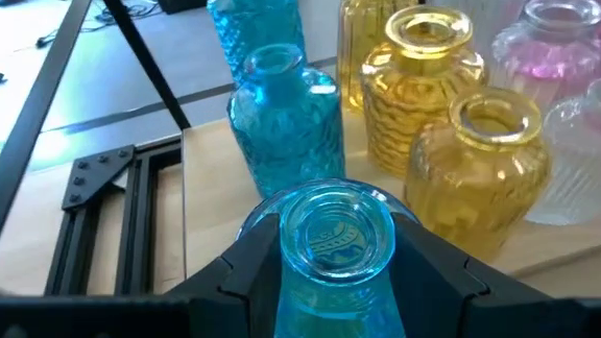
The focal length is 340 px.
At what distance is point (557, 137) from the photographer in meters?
0.16

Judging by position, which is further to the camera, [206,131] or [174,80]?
[174,80]

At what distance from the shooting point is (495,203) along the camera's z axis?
14.3 centimetres

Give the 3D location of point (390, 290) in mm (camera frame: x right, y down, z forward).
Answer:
(26, 35, 97)

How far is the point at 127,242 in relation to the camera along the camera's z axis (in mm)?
270

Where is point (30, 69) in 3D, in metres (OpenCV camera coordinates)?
(-1.855, -0.686, 2.350)

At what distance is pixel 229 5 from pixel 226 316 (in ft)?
0.61

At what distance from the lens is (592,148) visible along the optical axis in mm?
153

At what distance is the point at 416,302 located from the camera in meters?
0.08

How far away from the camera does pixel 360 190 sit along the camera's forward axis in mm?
107

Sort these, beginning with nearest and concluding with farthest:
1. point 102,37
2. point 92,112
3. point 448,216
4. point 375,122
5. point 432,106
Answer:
point 448,216, point 432,106, point 375,122, point 92,112, point 102,37

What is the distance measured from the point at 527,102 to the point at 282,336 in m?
0.13

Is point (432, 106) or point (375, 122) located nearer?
point (432, 106)

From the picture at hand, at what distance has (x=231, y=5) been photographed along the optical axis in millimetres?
191

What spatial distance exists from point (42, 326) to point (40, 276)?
300mm

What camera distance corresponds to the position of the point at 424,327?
0.248ft

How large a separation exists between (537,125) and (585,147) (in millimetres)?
46
